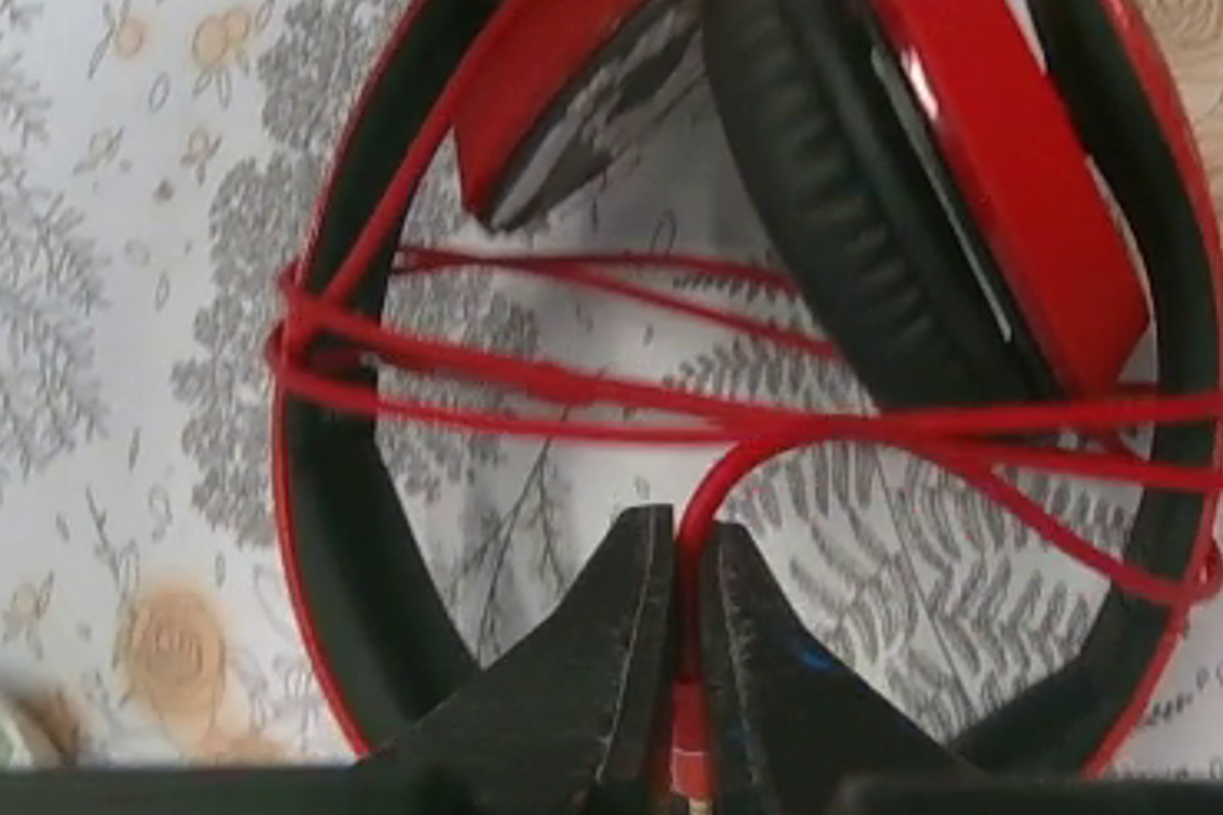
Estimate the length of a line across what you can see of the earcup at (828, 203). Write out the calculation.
True size: about 2.1 cm
Edge pixels: (771, 234), (915, 159)
Apparent size = sqrt((915 - 771)^2 + (234 - 159)^2) = 162 px
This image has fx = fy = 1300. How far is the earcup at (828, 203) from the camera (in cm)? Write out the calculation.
Depth = focal length * true size / apparent size = 1300 * 2.1 / 162 = 16.9 cm
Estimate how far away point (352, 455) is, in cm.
21.2
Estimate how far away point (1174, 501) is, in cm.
20.1
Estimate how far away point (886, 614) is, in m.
0.244
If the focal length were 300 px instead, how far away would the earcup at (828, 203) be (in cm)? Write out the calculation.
Depth = focal length * true size / apparent size = 300 * 2.1 / 162 = 3.9 cm
